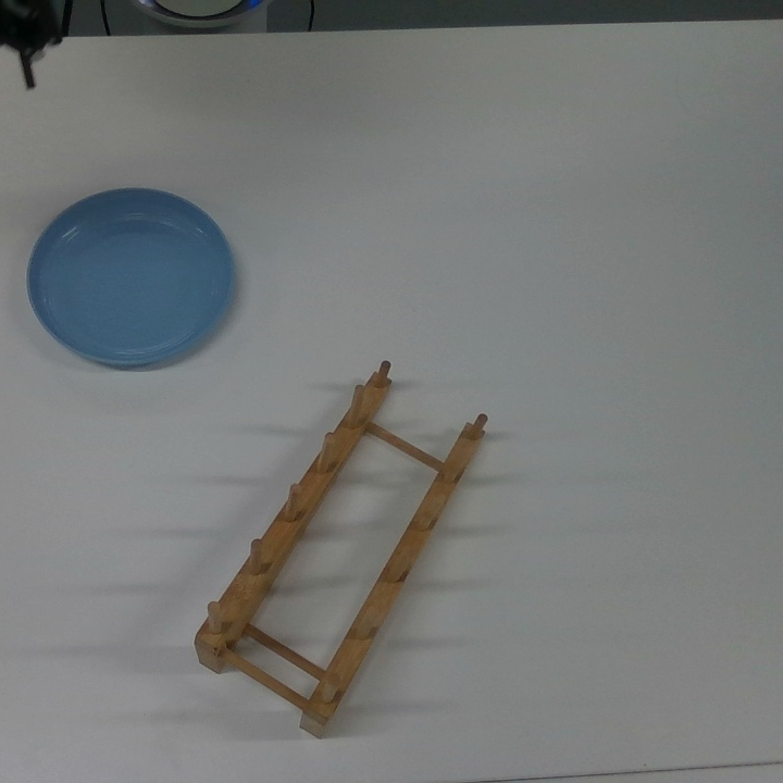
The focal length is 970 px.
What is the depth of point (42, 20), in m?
0.678
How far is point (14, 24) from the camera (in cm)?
70.2
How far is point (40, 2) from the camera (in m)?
0.663
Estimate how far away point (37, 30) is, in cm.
69.8
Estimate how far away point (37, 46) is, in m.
0.707
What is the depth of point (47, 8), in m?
0.670
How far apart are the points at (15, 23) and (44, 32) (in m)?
0.029
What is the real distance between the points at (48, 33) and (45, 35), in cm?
0.3
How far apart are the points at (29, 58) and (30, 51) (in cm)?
1.4
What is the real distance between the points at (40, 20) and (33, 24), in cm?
2.6
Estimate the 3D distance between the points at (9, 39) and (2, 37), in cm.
0.5
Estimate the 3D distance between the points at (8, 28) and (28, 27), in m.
0.022
